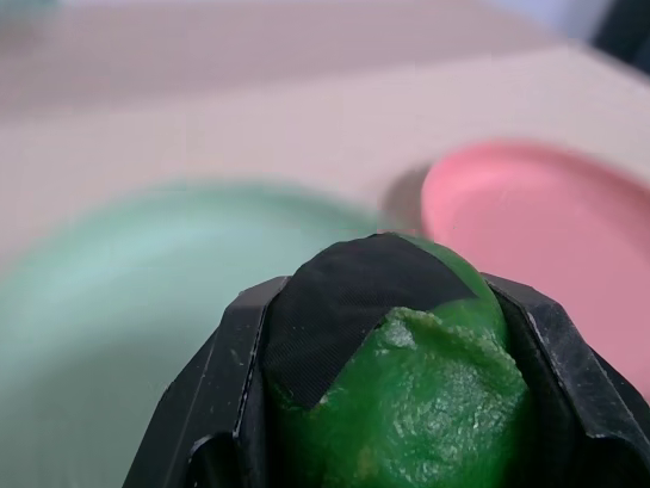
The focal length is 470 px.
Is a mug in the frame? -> no
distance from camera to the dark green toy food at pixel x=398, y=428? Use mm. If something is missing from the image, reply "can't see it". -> The dark green toy food at pixel x=398, y=428 is at a depth of 57 millimeters.
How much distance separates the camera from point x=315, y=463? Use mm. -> In this image, the depth of point x=315, y=463 is roughly 60 millimeters.
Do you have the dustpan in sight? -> no
